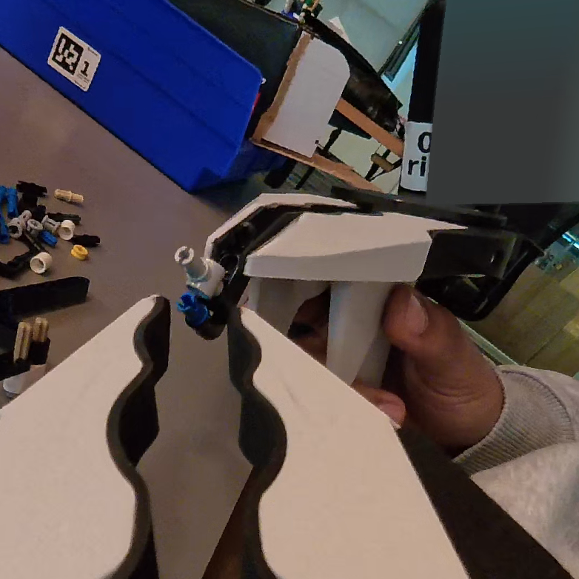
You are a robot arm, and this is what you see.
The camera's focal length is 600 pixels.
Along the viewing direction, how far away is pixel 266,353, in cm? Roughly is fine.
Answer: Pixel 266,353 sits about 11 centimeters away.
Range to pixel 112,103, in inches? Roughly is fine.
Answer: Around 19 inches.
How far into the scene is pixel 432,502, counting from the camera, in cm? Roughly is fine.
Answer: 8 centimeters.
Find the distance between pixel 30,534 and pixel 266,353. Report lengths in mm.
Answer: Best guess: 55 millimeters.
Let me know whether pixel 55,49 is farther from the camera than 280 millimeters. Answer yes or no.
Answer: yes
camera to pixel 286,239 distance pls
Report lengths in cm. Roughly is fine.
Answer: About 16 centimeters from the camera.
